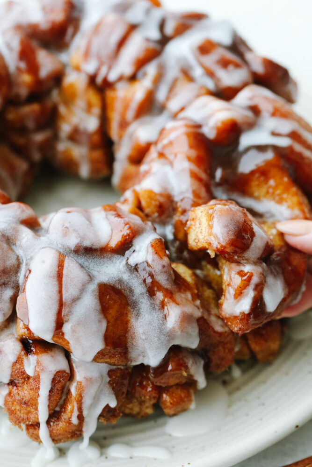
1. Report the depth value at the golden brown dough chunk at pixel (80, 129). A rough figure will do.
Its depth is about 41 centimeters.
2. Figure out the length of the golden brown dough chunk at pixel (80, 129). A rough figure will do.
About 6 centimeters.
